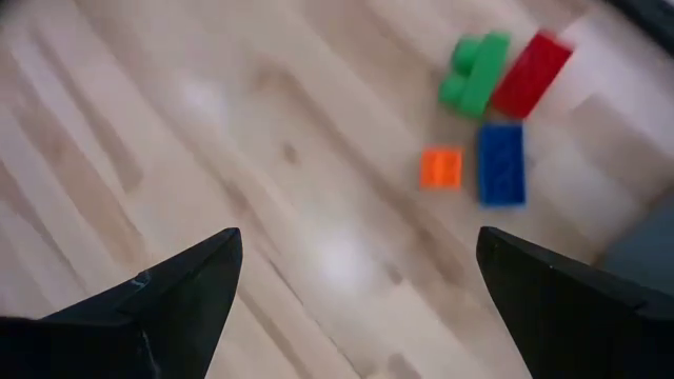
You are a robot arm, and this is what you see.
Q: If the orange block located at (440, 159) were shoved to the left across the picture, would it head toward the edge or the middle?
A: the middle
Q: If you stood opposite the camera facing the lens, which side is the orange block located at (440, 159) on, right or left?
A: left
